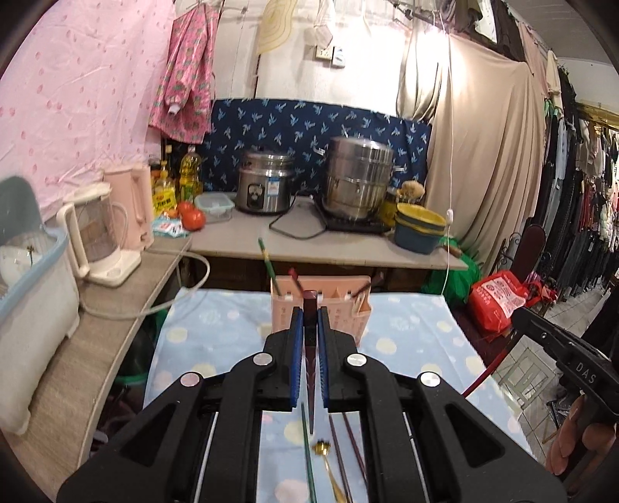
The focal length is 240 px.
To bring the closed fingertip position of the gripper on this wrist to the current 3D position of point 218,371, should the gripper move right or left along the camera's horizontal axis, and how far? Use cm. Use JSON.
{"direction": "left", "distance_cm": 16.7}

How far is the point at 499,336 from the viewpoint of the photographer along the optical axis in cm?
85.5

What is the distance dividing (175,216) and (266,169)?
398 millimetres

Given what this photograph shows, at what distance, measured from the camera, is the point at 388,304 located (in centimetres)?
61.2

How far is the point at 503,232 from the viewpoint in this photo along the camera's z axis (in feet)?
3.460

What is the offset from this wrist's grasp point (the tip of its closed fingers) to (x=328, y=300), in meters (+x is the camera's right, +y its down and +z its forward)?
(0.030, 0.044, 0.249)

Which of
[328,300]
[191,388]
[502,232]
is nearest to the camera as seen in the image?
[191,388]

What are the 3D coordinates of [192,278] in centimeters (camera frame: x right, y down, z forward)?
(-46.2, 10.6, 85.2)

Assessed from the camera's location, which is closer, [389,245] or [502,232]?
[389,245]

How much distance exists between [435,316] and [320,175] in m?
0.925

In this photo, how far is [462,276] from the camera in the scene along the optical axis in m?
0.962

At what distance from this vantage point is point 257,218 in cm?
95.4

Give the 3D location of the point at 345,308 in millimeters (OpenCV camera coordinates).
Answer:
(60, 97, 394)

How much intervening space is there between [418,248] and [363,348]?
549mm

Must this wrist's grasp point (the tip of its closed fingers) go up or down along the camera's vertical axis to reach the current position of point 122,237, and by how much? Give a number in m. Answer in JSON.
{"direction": "up", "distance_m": 0.072}

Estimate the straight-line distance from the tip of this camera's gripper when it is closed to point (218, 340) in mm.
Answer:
389

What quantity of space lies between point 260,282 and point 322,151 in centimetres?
58.3

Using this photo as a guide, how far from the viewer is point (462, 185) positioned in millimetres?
1082

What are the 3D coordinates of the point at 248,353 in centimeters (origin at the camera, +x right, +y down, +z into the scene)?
(-12.0, 19.9, 42.3)

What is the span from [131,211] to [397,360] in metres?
0.743

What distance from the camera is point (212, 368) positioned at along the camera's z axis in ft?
1.229

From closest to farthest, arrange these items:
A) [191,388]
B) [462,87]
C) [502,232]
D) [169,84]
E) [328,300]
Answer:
[191,388]
[328,300]
[169,84]
[462,87]
[502,232]

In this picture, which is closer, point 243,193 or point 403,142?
point 243,193

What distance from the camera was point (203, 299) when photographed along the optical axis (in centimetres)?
53.8

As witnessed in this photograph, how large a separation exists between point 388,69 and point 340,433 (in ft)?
5.176

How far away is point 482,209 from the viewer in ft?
3.702
